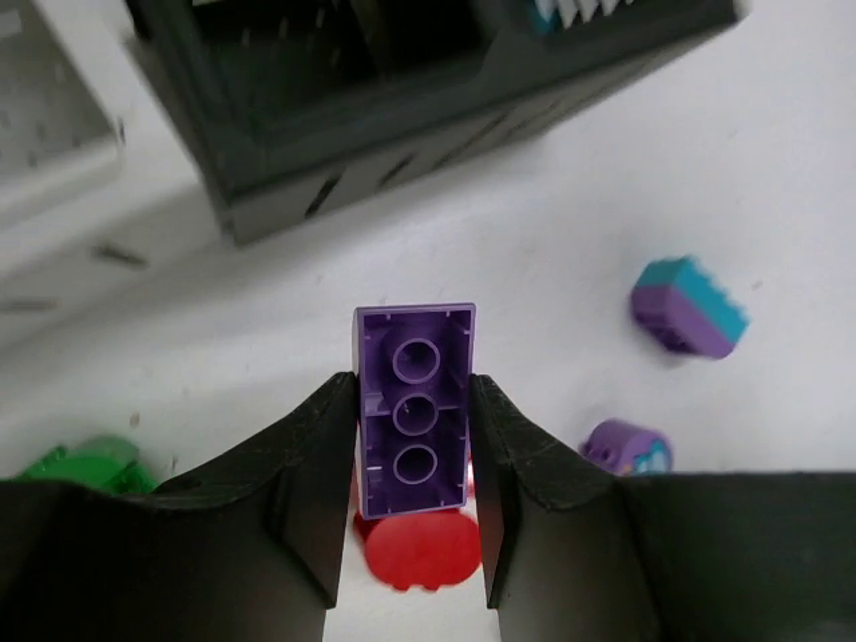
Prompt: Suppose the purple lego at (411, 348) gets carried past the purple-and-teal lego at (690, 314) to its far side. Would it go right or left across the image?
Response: right

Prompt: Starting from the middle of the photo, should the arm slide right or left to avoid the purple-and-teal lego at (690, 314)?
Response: left

